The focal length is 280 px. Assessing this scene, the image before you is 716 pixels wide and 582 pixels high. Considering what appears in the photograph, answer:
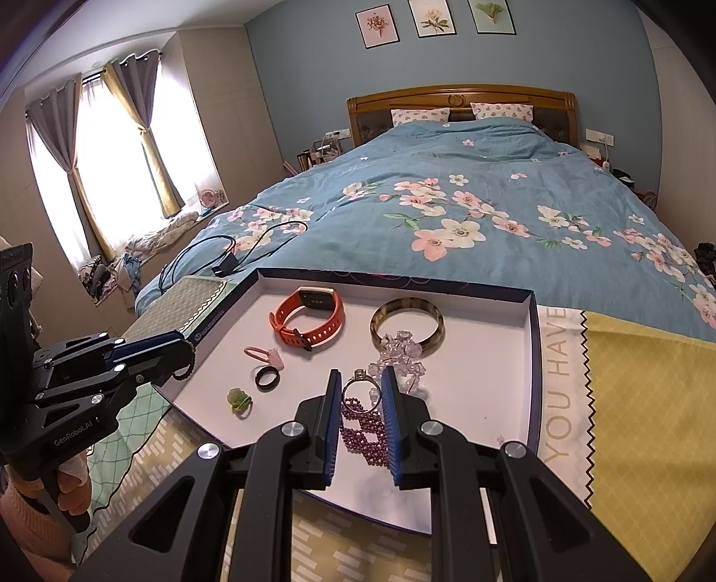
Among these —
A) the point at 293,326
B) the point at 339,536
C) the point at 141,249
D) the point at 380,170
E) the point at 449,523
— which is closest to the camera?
the point at 449,523

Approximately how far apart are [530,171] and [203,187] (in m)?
2.615

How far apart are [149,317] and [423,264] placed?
1.511 ft

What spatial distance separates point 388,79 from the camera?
161.1 cm

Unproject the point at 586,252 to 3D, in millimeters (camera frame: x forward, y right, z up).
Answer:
(390, 441, 112)

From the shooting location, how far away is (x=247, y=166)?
2.215m

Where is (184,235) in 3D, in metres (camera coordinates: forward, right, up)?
(1.822, -1.406, 0.598)

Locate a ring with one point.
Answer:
[346, 394]

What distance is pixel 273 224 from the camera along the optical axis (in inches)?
33.86

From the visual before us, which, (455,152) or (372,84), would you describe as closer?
(455,152)

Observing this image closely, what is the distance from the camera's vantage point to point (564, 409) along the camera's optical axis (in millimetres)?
142

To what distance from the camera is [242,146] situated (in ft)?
6.850

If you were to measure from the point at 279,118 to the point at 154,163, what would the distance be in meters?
1.330

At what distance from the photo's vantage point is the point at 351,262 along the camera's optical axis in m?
0.470

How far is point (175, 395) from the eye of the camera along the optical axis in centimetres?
22.0

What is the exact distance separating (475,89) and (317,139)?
152.9cm

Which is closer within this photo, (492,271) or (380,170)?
(492,271)

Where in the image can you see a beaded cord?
(190, 361)

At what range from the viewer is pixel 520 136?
1.156 metres
